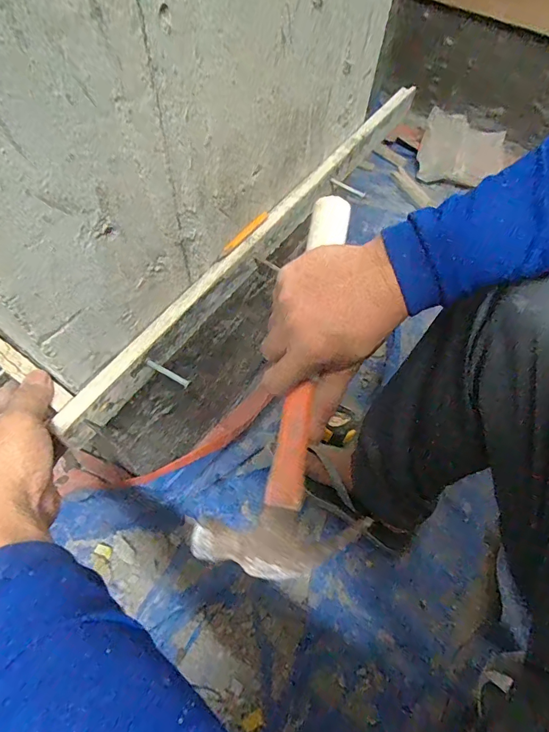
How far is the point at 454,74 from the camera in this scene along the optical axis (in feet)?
3.957

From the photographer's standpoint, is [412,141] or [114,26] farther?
[412,141]

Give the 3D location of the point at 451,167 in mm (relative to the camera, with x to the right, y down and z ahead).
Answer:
(457, -510, 1068)

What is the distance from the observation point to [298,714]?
1.796 feet

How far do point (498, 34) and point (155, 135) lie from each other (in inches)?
48.51

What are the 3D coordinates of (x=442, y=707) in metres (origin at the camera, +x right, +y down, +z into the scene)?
(0.218, 0.444, 0.539)

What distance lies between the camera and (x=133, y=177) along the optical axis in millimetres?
271

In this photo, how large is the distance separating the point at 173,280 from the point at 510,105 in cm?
130.3

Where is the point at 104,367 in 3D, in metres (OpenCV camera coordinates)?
(-0.143, 0.001, 0.348)

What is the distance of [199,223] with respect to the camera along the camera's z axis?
1.185 ft

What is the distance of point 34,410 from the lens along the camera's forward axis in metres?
0.295

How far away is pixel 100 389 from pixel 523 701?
0.612 m

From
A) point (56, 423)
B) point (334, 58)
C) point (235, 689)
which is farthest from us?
point (235, 689)

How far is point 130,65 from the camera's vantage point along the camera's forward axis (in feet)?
0.749

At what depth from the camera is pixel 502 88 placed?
3.790 feet

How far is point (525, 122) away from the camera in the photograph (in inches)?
47.52

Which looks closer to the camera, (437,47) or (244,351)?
(244,351)

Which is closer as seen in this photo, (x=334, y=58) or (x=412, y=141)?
(x=334, y=58)

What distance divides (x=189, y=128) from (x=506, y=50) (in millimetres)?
1209

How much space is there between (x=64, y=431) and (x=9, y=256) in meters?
0.149

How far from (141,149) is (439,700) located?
0.707 meters

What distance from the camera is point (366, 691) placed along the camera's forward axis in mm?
559

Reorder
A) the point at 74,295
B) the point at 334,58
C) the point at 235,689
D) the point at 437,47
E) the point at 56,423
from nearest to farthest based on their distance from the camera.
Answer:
the point at 74,295, the point at 56,423, the point at 334,58, the point at 235,689, the point at 437,47
